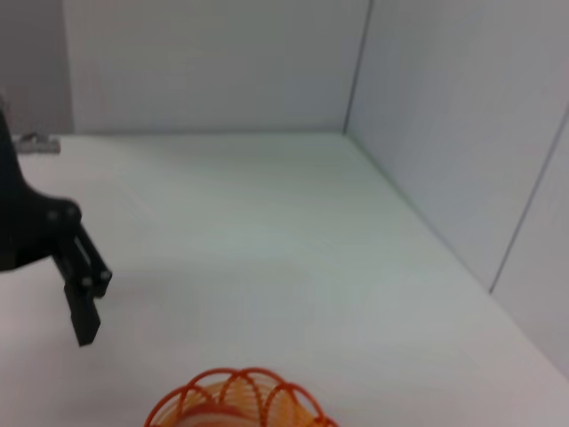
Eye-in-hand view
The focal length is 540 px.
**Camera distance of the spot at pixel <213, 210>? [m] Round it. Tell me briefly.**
From the viewpoint of this photo, the spot at pixel <213, 210> is 0.61 m away.

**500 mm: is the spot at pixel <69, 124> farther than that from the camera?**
yep

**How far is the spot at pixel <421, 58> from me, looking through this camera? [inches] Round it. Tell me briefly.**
In camera coordinates, the spot at pixel <421, 58> has a depth of 24 in.

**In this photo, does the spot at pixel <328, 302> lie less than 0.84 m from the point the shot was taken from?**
yep

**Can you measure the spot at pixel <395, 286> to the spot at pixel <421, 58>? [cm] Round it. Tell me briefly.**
Going straight from the spot at pixel <395, 286> to the spot at pixel <421, 58> covers 27 cm.

